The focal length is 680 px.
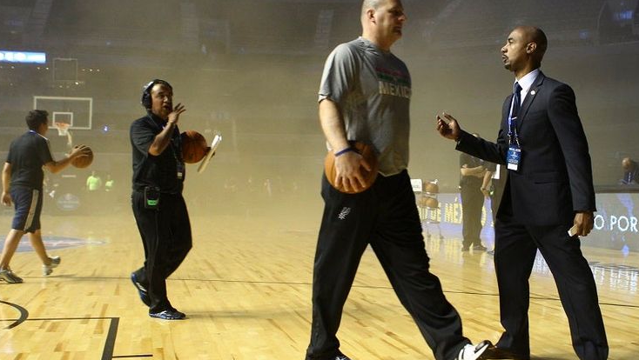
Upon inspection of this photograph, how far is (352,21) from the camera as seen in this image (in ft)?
98.8

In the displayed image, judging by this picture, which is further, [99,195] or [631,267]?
[99,195]

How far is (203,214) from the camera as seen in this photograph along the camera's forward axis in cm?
2398

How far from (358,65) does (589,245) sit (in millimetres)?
9329

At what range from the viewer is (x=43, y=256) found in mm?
6904

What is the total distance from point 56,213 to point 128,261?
46.2 feet

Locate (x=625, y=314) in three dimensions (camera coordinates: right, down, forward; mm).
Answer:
(2183, 959, 4871)

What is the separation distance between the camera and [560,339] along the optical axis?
12.9 ft

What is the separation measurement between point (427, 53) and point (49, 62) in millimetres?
14805

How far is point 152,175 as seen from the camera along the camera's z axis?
14.7 feet

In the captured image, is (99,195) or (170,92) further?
(99,195)

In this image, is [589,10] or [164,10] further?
[164,10]

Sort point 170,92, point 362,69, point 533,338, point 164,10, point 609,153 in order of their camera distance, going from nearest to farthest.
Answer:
point 362,69, point 533,338, point 170,92, point 609,153, point 164,10

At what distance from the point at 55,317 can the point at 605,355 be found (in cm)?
342

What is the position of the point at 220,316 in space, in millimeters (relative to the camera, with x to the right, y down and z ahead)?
(-682, 941, 4762)

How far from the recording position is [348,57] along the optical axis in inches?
117

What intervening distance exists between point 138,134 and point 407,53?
75.6ft

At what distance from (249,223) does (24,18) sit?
16258 millimetres

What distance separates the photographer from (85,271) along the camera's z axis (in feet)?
24.3

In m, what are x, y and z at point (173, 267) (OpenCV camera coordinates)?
(-0.97, 0.58, 4.57)

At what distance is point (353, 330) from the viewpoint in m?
4.25

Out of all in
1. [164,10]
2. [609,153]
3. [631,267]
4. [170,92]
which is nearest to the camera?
[170,92]

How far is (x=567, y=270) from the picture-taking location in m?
3.10
